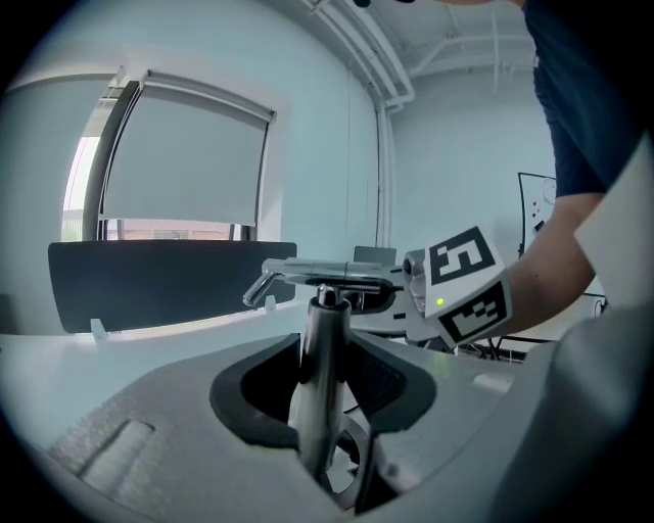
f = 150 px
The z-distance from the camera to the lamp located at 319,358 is 85 millimeters.
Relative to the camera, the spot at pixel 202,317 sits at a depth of 377 millimeters.
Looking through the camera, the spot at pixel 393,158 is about 1490 millimeters away.
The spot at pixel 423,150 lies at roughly 1347 millimeters from the camera.
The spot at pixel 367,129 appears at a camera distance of 1201 millimeters.
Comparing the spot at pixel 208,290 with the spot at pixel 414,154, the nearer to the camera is the spot at pixel 208,290.
